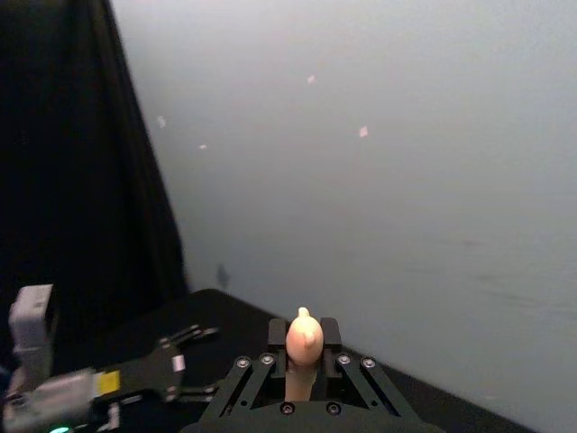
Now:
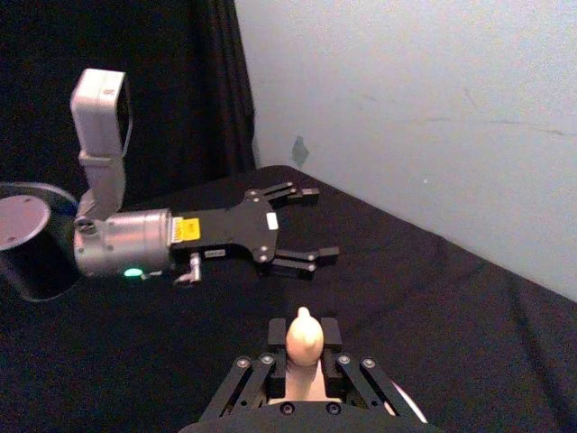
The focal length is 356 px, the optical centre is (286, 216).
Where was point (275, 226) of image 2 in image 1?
[180, 367]
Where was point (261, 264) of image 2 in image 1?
[169, 403]
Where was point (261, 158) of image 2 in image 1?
[193, 282]
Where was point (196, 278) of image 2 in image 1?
[114, 426]
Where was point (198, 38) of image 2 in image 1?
[127, 189]
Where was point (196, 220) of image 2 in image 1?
[116, 373]
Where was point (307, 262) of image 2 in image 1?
[206, 395]
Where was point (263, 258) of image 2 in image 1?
[171, 397]
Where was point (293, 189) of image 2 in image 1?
[197, 331]
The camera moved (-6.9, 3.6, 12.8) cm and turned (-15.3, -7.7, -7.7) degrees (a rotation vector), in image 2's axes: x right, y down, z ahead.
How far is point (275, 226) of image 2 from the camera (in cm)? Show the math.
Match in image 1: (180, 367)
Lens distortion: small
With the camera's turn undone = (180, 367) rotated by (15.3, 7.7, 7.7) degrees = (224, 251)
Disparity in x = 224 - 275 = -51 px
Pixels from centre = 224 - 286 = -62 px
Depth = (focal length × move right - pixels from centre × move ahead) / disparity = (356 × (-6.9) - (-62) × 12.8) / (-51) = (-2456.4 - (-793.6)) / (-51) = -1662.8 / (-51) = 32.6 cm
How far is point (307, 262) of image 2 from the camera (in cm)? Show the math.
Match in image 1: (206, 395)
Lens distortion: small
With the camera's turn undone = (206, 395) rotated by (15.3, 7.7, 7.7) degrees = (245, 278)
Disparity in x = 245 - 307 = -62 px
Pixels from centre = 245 - 286 = -41 px
Depth = (focal length × move right - pixels from centre × move ahead) / disparity = (356 × (-6.9) - (-41) × 12.8) / (-62) = (-2456.4 - (-524.8)) / (-62) = -1931.6 / (-62) = 31.2 cm
